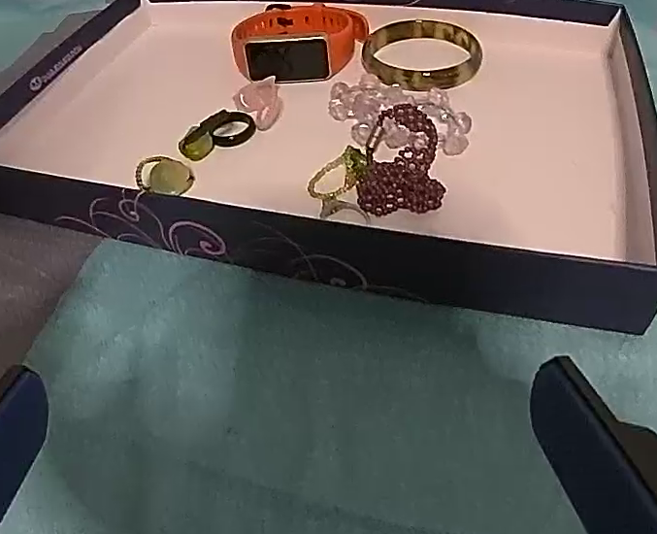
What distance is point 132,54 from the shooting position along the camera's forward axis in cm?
33.6

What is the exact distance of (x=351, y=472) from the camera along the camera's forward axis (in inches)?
6.22

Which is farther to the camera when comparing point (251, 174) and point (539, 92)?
point (539, 92)

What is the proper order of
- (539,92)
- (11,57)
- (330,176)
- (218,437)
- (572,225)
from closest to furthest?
(218,437)
(572,225)
(330,176)
(539,92)
(11,57)

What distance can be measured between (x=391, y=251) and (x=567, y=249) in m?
0.070

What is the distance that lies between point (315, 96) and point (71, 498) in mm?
208

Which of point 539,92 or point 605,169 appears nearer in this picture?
point 605,169

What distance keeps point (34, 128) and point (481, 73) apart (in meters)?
0.233

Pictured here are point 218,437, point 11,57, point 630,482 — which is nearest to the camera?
point 630,482

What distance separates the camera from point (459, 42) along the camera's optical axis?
0.300m

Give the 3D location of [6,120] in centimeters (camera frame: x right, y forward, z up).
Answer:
(-16.4, 26.5, 7.2)

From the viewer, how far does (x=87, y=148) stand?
0.271m

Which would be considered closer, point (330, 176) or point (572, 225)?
point (572, 225)

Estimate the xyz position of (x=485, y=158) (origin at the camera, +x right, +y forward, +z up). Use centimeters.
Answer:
(6.6, 23.8, 4.4)

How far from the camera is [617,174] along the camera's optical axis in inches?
8.85

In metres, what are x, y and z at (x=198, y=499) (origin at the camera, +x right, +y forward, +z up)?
(-0.035, 0.156, -0.066)

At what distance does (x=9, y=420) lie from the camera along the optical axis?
0.090 metres

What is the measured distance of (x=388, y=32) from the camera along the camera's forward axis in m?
0.305

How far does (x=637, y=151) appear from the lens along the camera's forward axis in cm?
21.6

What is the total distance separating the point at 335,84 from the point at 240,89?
47mm

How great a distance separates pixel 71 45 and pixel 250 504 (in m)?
0.272

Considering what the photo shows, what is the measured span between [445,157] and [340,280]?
3.08 inches

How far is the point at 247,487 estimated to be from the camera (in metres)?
0.157
